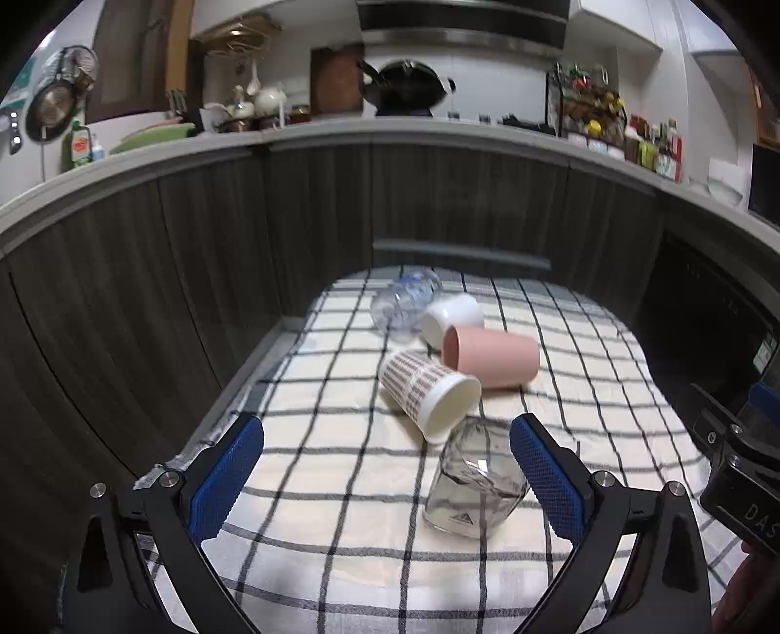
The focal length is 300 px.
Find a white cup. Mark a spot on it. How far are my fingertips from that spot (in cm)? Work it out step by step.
Where the fingertips would meet: at (385, 409), depth ≈ 13.1 cm
White cup: at (461, 309), depth ≈ 37.4 cm
Forward = object depth - fingertip depth = 37.4 - 13.1 = 24.3 cm
Right of the fingertips ≈ 9.6 cm
Down from the fingertips ≈ -6.2 cm
Total distance = √(forward² + right² + down²) = √(24.3² + 9.6² + (-6.2)²) = 26.9 cm
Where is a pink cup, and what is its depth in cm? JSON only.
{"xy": [502, 360], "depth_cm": 30.6}
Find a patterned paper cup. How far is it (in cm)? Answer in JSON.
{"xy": [432, 392], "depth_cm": 25.3}
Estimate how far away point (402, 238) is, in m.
0.916
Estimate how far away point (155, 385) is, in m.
0.547
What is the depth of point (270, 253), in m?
1.017
